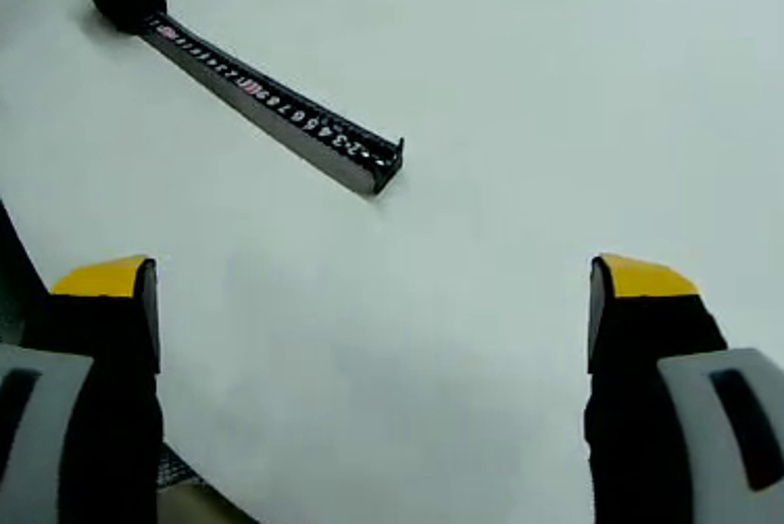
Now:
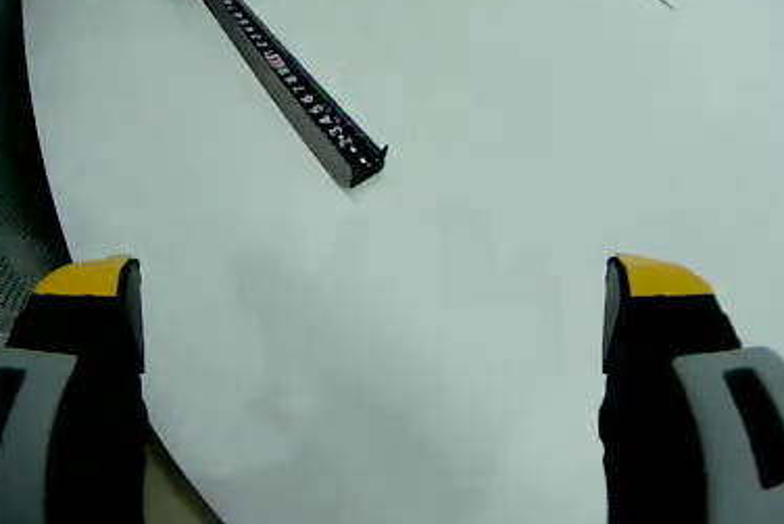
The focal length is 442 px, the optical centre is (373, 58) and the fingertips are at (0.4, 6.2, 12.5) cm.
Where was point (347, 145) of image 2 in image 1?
[357, 151]
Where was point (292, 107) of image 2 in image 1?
[283, 128]
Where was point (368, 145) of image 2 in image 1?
[380, 144]
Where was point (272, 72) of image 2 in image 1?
[250, 98]
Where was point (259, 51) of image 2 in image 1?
[229, 81]
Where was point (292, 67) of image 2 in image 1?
[271, 88]
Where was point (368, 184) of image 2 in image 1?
[391, 186]
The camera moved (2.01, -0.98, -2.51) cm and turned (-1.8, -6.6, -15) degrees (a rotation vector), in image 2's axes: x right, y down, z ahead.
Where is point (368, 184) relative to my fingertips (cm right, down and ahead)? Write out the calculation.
Match in image 1: (391, 186)
Lens distortion: small
Corrected for the turn = (391, 186) rotated by (1.8, 6.6, 15) degrees = (409, 179)
Disparity in x = 409 - 368 = 41 px
Pixels from centre = 409 - 373 = 36 px
Depth = (focal length * move right - pixels from centre * move ahead) / disparity = (442 * 2.01 - 36 * (-2.51)) / 41 = (888.42 - (-90.36)) / 41 = 978.78 / 41 = 23.9 cm
Right of the camera ~ -0.3 cm
Down from the camera ~ 7.1 cm
From the fingertips = (right, down, depth) - fingertips = (-0.3, 7.1, 23.9) - (0.4, 6.2, 12.5) = (-0.7, 0.9, 11.4) cm
Would closing now pinch that exact spot? no
